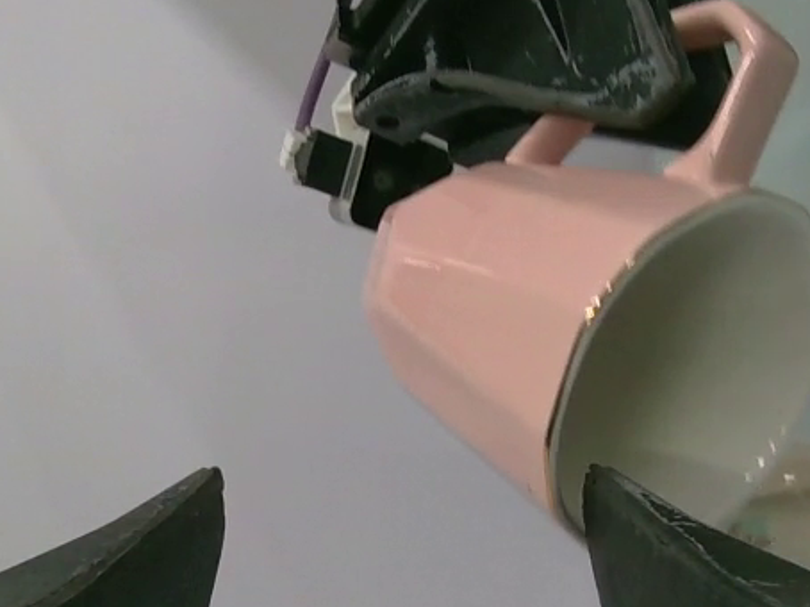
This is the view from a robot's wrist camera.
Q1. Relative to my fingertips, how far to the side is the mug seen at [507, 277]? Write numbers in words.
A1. two centimetres to the right

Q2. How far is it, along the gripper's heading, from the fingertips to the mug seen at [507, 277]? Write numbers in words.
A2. three centimetres

